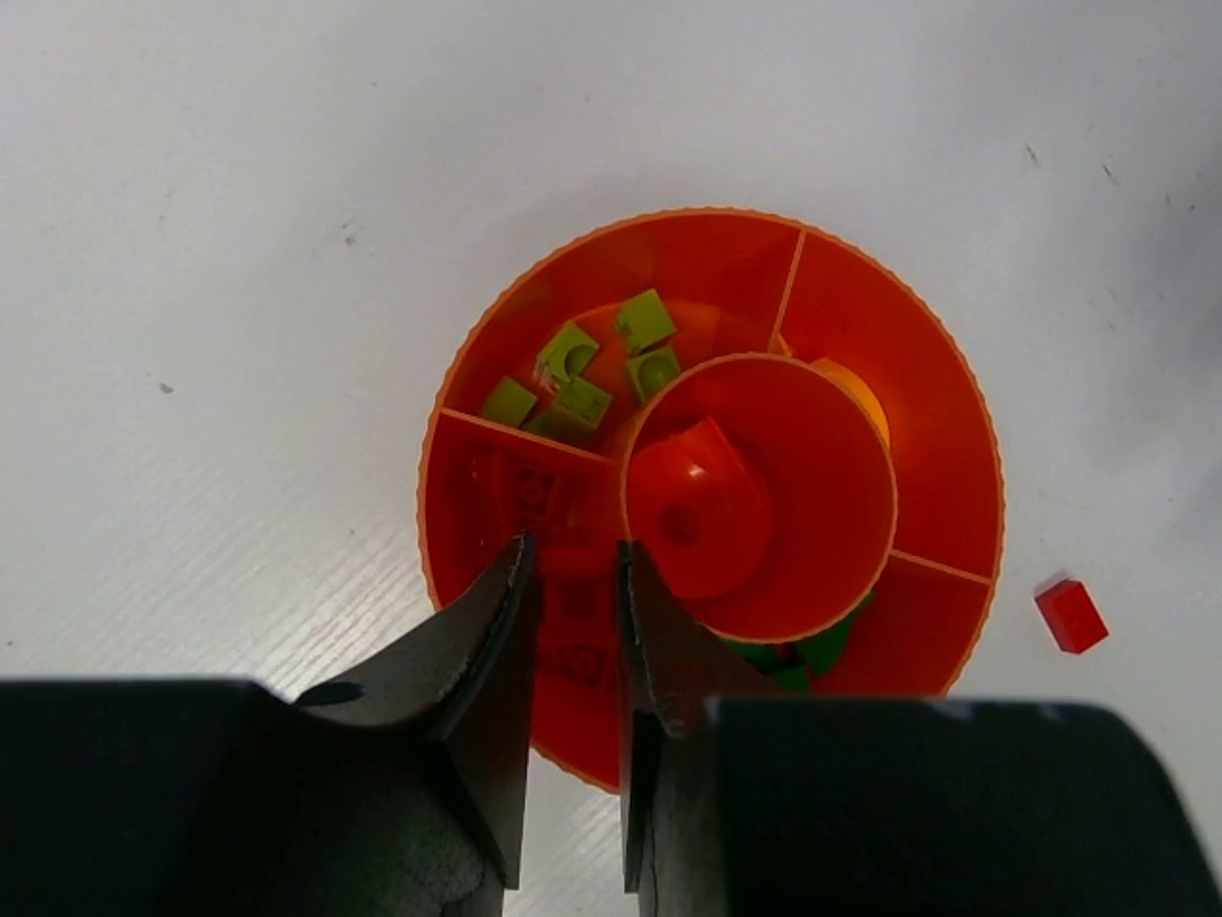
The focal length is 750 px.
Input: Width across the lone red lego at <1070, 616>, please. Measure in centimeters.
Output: Approximately 2.0 centimeters.
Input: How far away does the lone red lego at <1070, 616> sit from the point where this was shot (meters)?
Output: 0.288 meters or so.
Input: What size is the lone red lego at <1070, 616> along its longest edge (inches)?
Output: It measures roughly 1.1 inches.
